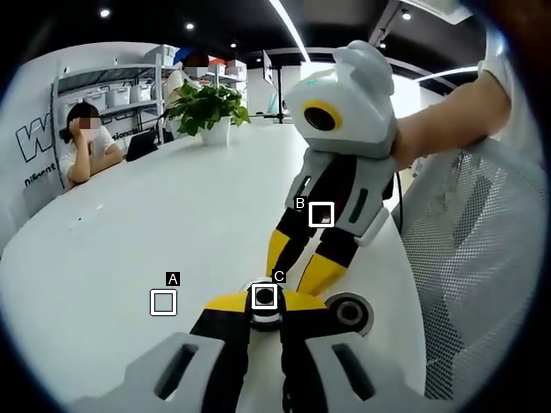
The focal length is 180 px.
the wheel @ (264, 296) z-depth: 5.0 inches
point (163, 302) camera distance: 5.1 inches
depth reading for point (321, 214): 6.4 inches
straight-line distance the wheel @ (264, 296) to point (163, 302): 3.7 inches
